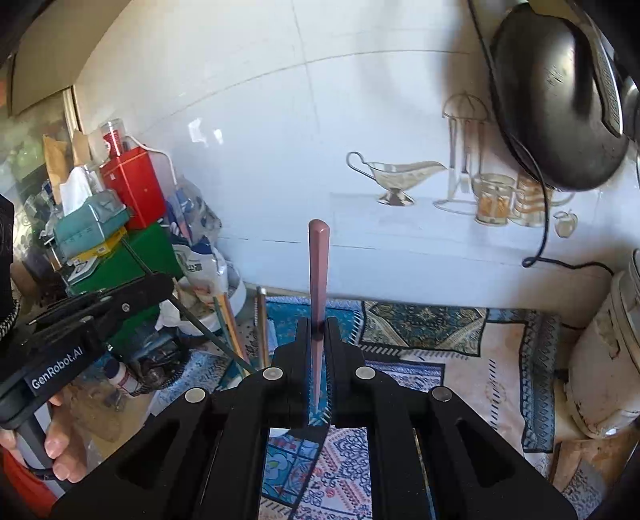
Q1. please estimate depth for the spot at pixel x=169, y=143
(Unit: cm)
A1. About 40.1 cm.

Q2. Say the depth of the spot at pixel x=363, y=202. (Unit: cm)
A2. About 34.4 cm.

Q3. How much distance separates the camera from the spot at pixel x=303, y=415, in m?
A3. About 0.064 m.

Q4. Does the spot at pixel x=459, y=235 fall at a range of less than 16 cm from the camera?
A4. No.

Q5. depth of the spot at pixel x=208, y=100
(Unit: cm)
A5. About 31.8 cm.

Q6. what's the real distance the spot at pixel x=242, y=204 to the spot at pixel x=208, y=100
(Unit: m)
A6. About 0.204 m.

